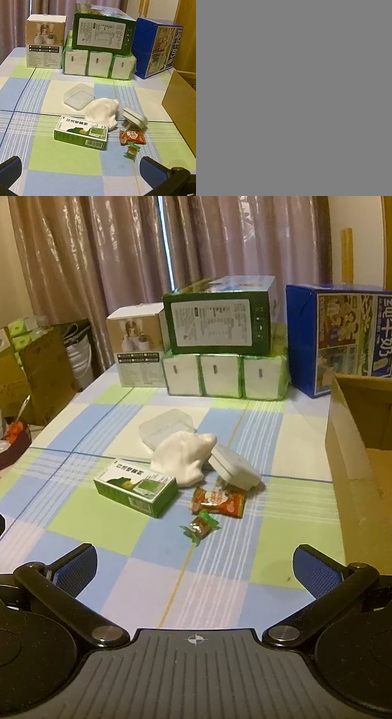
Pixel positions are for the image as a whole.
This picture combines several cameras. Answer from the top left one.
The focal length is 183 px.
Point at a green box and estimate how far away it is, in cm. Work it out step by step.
Location: (82, 135)
Edges: (56, 127), (107, 138)
Size in the image = √((107 − 56)² + (138 − 127)²) = 52 px
Real size ≈ 11.4 cm
Distance = focal length × real size / size in the image = 183 × 11.4 / 52 = 40.1 cm
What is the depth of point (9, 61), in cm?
67.6
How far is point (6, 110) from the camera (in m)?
0.46
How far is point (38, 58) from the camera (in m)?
0.62
